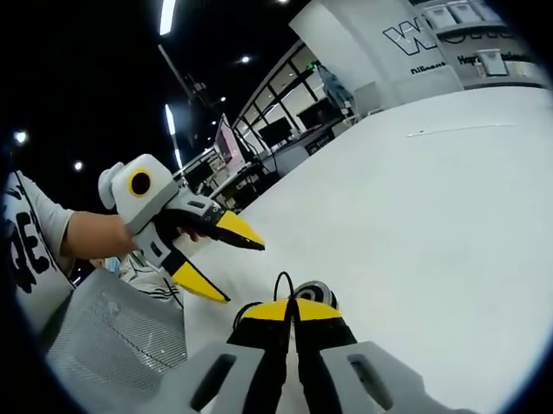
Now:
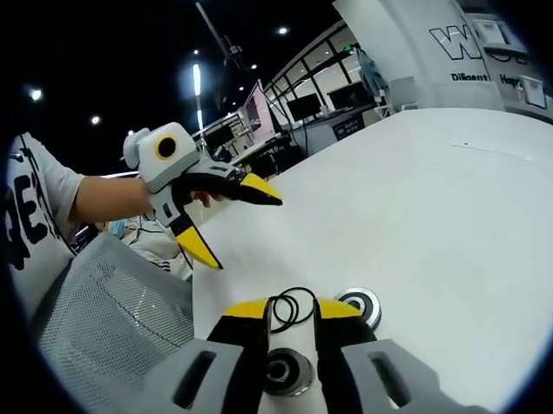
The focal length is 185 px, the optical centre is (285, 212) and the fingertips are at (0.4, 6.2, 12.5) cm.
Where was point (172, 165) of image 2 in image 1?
[150, 202]
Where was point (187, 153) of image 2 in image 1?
[163, 187]
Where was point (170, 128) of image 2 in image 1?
[142, 161]
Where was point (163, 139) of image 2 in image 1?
[136, 175]
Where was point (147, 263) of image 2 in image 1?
[146, 295]
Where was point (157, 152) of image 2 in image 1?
[131, 190]
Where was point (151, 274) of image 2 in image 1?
[149, 305]
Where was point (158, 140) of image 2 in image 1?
[130, 176]
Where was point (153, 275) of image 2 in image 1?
[152, 306]
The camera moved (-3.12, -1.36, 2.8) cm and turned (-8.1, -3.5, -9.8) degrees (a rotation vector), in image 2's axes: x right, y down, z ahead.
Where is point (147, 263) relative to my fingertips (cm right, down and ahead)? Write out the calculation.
Match in image 1: (146, 295)
Lens distortion: too large to triangulate
Depth ~ 23.6 cm
Right of the camera ~ -22.9 cm
Down from the camera ~ 8.6 cm
From the fingertips = (right, down, depth) - fingertips = (-22.9, 8.6, 23.6) - (0.4, 6.2, 12.5) = (-23.3, 2.4, 11.1) cm
Is that point where the fingertips would close? no
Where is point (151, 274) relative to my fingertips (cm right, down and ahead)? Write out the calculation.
Match in image 1: (149, 305)
Lens distortion: too large to triangulate
Depth ~ 22.7 cm
Right of the camera ~ -21.6 cm
Down from the camera ~ 10.0 cm
From the fingertips = (right, down, depth) - fingertips = (-21.6, 10.0, 22.7) - (0.4, 6.2, 12.5) = (-22.0, 3.8, 10.2) cm
Is that point where the fingertips would close? no
